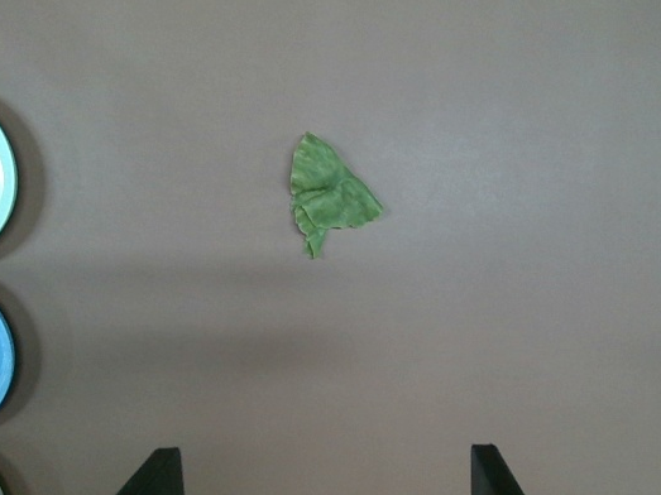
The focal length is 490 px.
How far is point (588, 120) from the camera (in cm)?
53.6
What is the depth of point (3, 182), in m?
0.52
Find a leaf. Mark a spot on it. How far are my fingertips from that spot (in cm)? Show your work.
Where the fingertips would meet: at (328, 452), depth ≈ 16.4 cm
Leaf: at (330, 197), depth ≈ 52.5 cm
Ahead = object depth − fingertip depth = 52.5 − 16.4 = 36.1 cm
Right of the fingertips ≈ -2.1 cm
Down from the fingertips ≈ -14.2 cm
Total distance = √(ahead² + right² + down²) = √(36.1² + (-2.1)² + (-14.2)²) = 38.8 cm
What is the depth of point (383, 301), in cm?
55.8
